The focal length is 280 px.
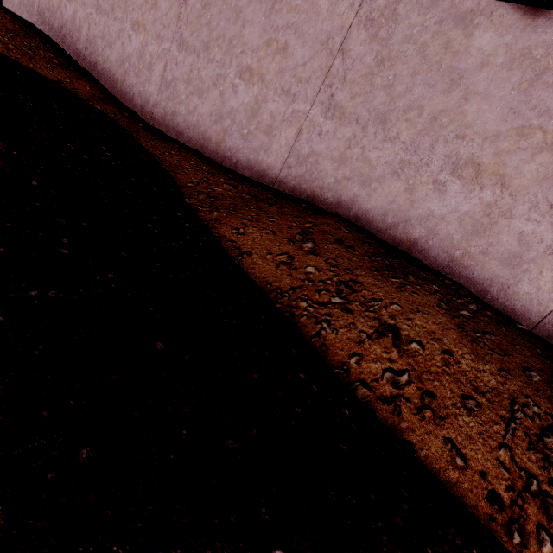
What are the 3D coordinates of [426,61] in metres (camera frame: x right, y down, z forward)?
(1.86, -2.66, 3.43)

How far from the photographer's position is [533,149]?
2963mm

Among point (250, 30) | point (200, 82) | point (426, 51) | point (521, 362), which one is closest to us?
point (521, 362)

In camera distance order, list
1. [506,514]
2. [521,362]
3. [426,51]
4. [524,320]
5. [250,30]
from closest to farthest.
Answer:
[506,514] < [521,362] < [524,320] < [426,51] < [250,30]

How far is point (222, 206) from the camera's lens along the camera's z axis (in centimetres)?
370

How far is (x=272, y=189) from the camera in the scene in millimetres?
4672

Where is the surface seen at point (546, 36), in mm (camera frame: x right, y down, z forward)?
(2775, -2464, 2842)

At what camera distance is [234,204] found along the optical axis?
384 cm

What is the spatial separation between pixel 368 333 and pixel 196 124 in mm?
5550

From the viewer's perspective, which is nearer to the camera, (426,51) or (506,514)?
(506,514)

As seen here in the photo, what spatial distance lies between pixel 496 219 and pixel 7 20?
41.8 feet

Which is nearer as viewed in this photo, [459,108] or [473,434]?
[473,434]

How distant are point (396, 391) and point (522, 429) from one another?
0.80 metres

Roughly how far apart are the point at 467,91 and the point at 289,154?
95.6 inches

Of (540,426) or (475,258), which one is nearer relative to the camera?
(540,426)

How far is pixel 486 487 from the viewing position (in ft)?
5.19

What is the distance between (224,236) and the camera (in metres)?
3.11

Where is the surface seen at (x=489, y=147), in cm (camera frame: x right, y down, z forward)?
(244, -148, 316)

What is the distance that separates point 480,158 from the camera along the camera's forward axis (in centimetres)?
321

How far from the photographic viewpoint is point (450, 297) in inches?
111

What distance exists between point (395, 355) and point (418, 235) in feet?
7.00

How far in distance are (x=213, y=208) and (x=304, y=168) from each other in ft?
5.76

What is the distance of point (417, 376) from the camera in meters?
2.01
